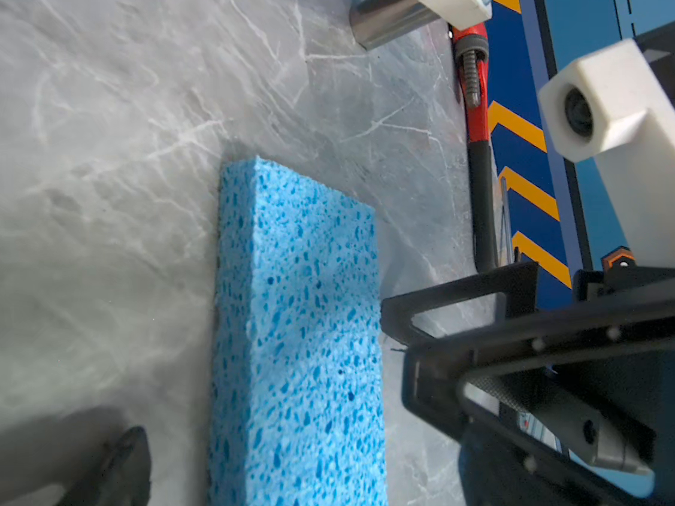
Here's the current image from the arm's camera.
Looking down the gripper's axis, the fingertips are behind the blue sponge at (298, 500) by 0.6 centimeters.
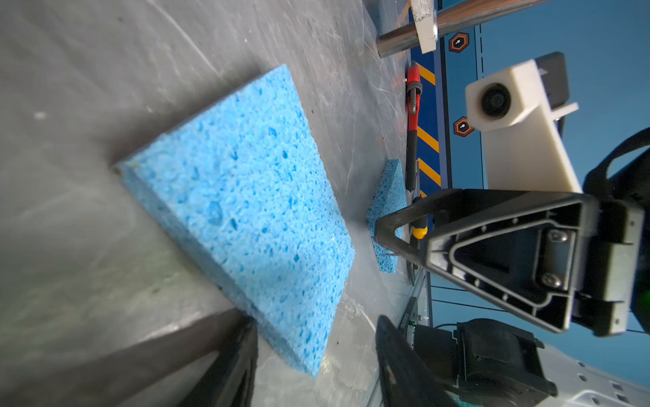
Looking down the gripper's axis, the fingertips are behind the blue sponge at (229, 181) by 0.6 centimeters.
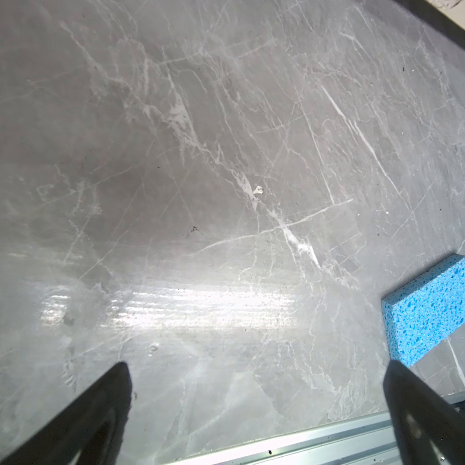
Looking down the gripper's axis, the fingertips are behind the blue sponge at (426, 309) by 14.3 centimeters.
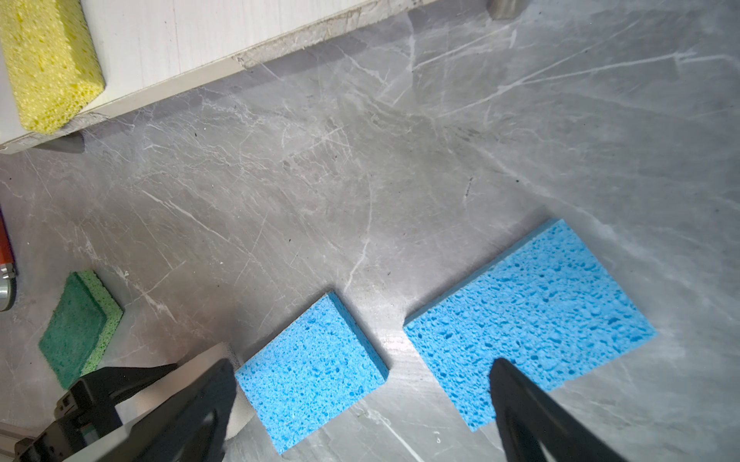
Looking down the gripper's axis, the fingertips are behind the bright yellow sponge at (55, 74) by 15.3 centimeters.
